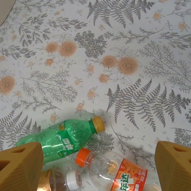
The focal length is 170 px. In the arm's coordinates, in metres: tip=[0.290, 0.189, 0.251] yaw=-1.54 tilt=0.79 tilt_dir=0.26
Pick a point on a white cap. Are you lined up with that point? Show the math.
White cap: at (72, 180)
Spot straight below the gripper: (127, 143)
Gap right in the picture ≈ -0.089 m
Gap up in the picture ≈ -0.056 m
Picture right, in the arm's axes = (cos(yaw), sin(yaw)) = (cos(-1.54), sin(-1.54)) = (0.031, -1.000)
Picture up, in the arm's axes = (-sin(yaw), cos(yaw)) = (1.000, 0.031)
Move = gap right × picture right + gap up × picture up = -0.089 × (0.031, -1.000) + (-0.056) × (1.000, 0.031) = (-0.059, 0.087) m
Goal = tip + move = (0.290, 0.189) + (-0.059, 0.087) = (0.231, 0.276) m
Length of the move = √((-0.059)² + 0.087²) = 0.105 m
Lined up (within 0.02 m)? 0.105 ≥ 0.02, so no
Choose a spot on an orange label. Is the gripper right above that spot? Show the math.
Orange label: at (119, 174)
Spot straight below the gripper: (127, 143)
Gap right in the picture ≈ -0.010 m
Gap up in the picture ≈ -0.042 m
Picture right, in the arm's axes = (cos(yaw), sin(yaw)) = (cos(-1.54), sin(-1.54)) = (0.031, -1.000)
Picture up, in the arm's axes = (-sin(yaw), cos(yaw)) = (1.000, 0.031)
Move = gap right × picture right + gap up × picture up = -0.010 × (0.031, -1.000) + (-0.042) × (1.000, 0.031) = (-0.042, 0.009) m
Goal = tip + move = (0.290, 0.189) + (-0.042, 0.009) = (0.248, 0.198) m
Length of the move = √((-0.042)² + 0.009²) = 0.043 m
Lined up (within 0.02 m)? 0.043 ≥ 0.02, so no
